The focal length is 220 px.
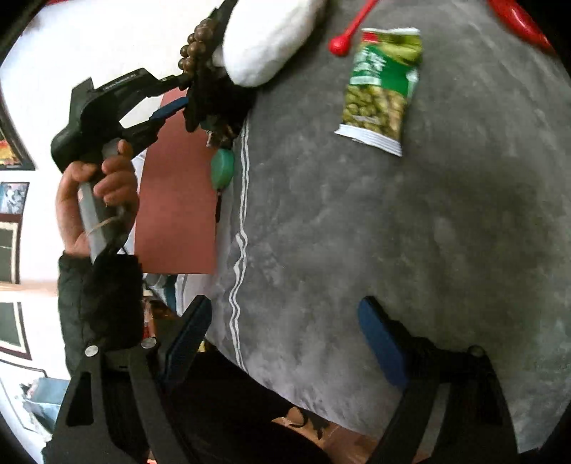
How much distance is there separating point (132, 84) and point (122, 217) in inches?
6.44

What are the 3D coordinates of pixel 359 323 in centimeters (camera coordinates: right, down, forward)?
(4.1, 4.7, 10.7)

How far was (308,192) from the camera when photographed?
0.16m

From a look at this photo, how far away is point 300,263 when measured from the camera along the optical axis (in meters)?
0.16

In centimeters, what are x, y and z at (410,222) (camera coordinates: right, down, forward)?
(6.2, -0.7, 9.3)

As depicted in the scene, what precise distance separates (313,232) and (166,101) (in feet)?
1.28

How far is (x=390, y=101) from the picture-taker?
8.5 cm

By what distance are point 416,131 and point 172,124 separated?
36.1cm

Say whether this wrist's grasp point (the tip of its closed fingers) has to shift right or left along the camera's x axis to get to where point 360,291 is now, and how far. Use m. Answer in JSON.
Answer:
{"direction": "right", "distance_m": 0.042}

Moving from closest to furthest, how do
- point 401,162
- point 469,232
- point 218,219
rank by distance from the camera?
1. point 469,232
2. point 401,162
3. point 218,219

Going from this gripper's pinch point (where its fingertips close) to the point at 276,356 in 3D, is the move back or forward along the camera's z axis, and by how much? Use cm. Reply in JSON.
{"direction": "forward", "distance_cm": 4.5}

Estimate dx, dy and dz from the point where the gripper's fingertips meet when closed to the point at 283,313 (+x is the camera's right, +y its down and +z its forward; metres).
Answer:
(-0.001, 0.026, 0.042)

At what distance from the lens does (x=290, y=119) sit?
0.18 m

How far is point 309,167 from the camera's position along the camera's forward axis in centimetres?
15.7

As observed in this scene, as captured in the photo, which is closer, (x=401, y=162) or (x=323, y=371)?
(x=401, y=162)

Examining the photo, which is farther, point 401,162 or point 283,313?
point 283,313

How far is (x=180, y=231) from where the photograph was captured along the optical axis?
300mm

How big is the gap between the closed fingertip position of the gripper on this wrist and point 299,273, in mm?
33

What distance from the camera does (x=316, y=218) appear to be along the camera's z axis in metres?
0.15

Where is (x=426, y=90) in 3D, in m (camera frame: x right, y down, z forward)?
(0.076, -0.078, 0.077)

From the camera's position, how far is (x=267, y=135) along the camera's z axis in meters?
0.21

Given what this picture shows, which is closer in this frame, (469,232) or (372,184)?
(469,232)

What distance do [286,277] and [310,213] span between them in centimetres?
5.5

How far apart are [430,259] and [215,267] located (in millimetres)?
280

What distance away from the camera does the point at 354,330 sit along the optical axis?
0.377 ft

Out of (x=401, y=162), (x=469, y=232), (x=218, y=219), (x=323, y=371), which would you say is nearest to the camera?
(x=469, y=232)

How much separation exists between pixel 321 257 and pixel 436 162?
9.2 cm
